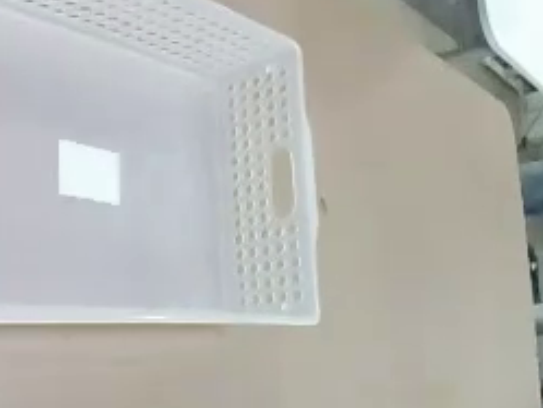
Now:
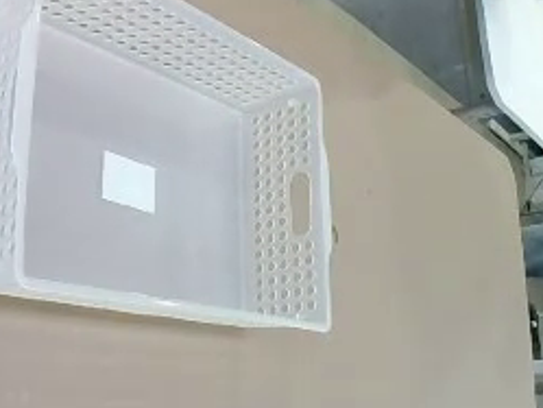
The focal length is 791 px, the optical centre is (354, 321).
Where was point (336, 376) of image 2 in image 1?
[327, 360]
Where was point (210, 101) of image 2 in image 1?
[179, 72]
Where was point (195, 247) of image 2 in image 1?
[166, 237]
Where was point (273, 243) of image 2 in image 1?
[253, 226]
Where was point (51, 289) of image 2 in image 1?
out of view
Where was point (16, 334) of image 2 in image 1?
out of view
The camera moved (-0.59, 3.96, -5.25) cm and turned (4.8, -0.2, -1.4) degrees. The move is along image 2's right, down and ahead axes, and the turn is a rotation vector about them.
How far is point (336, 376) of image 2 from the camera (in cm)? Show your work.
In image 1: (327, 360)
Lens distortion: small
With the camera's turn undone = (327, 360) rotated by (-4.8, 0.2, 1.4) degrees = (328, 426)
Parallax in y = 426 - 376 = 50 px
Pixels from centre = 426 - 321 = 105 px
Depth = (focal length * move down - pixels from centre * move ahead) / parallax = (791 * 3.96 - 105 * (-5.25)) / 50 = (3132.36 - (-551.25)) / 50 = 3683.61 / 50 = 73.7 cm
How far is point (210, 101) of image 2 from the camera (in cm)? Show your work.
In image 1: (179, 72)
Lens distortion: too large to triangulate
Estimated depth: about 62.4 cm
